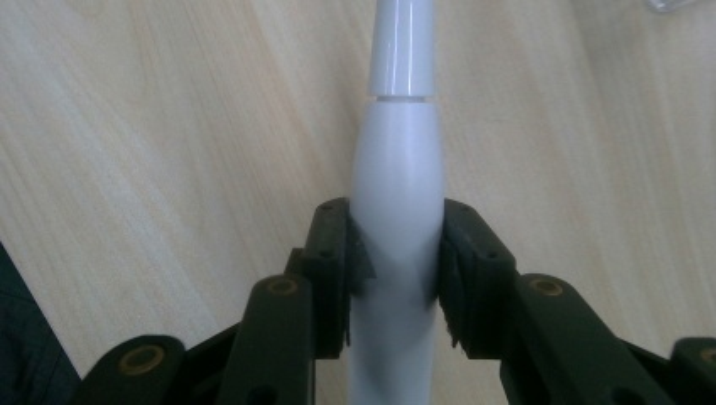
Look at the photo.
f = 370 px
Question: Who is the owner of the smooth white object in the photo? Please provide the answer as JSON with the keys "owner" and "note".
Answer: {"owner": null, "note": "The owner cannot be determined from the photo."}

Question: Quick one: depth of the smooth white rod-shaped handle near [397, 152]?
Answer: 8.1 cm

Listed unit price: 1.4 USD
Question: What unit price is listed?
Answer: 1.4 USD

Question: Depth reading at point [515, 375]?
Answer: 6.8 cm

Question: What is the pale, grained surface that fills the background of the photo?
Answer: It is a tabletop with a light wood-grain finish.

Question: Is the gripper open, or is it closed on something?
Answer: The gripper is closed on a smooth white object.

